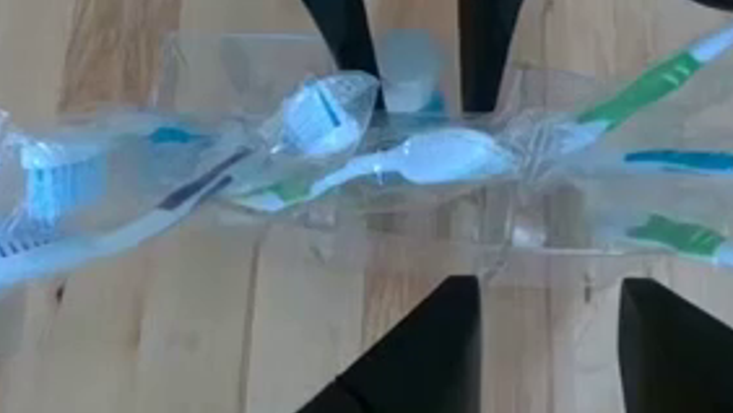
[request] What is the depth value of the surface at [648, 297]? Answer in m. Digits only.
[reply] 0.096
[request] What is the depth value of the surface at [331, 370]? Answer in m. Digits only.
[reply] 0.343
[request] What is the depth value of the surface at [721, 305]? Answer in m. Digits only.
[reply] 0.343
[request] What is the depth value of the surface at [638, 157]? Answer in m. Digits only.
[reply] 0.286
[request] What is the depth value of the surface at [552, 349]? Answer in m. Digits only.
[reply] 0.342
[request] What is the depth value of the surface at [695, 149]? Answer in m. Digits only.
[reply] 0.262
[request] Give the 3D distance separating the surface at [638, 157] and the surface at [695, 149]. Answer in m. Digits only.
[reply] 0.027
